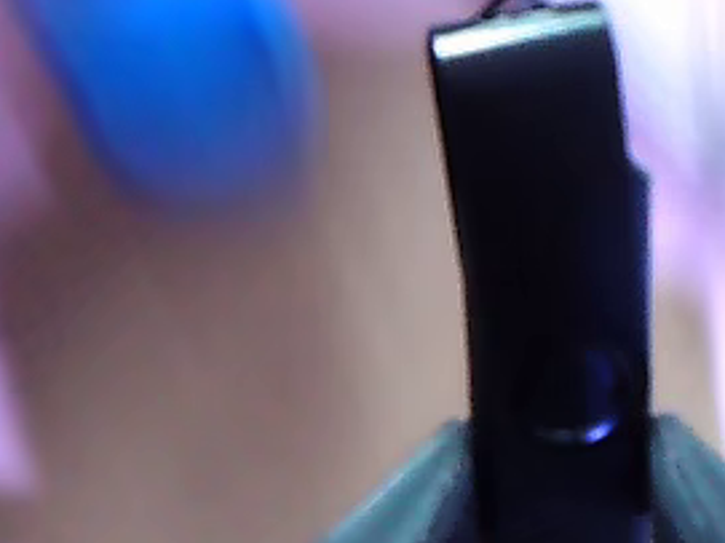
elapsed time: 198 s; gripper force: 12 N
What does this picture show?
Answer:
It shows a close-up of a black, USB-drive-like object at a gripper's greenish fingers, with a blurred tan background and a blue shape.
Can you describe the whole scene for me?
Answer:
A slim black object with a round pivot, which looks like a swivel USB drive, stands upright close to the camera between greenish gripper fingers. Behind it is a very blurry tan surface with a rounded blue shape at the upper left. Pale pinkish and purple areas show along the edges.
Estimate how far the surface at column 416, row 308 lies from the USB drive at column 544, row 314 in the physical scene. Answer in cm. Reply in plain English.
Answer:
10.5 cm
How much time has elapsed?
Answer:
The elapsed time is 198 s.
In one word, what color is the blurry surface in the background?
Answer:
Tan
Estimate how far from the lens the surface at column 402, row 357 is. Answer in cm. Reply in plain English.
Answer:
Estimated at 21.7 cm.
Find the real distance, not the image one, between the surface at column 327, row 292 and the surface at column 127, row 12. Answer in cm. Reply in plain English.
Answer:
My estimate is 6.2 cm.
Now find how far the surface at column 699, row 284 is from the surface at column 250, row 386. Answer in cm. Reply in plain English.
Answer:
Approximately 8.2 cm.
